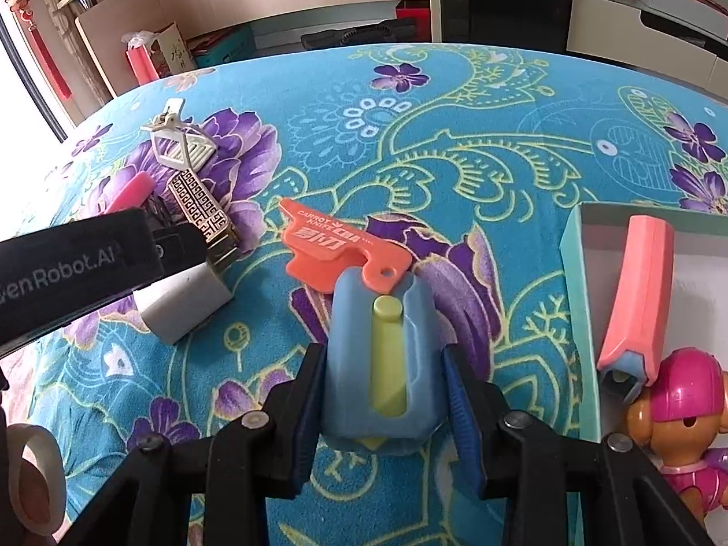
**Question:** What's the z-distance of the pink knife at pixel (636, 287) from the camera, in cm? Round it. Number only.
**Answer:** 10

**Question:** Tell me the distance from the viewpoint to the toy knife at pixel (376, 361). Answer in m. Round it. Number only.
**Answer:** 0.11

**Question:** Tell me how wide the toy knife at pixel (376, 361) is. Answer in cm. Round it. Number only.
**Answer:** 4

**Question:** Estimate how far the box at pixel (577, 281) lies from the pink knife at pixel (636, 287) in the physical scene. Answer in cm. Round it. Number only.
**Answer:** 3

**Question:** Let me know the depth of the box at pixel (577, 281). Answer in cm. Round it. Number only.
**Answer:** 12

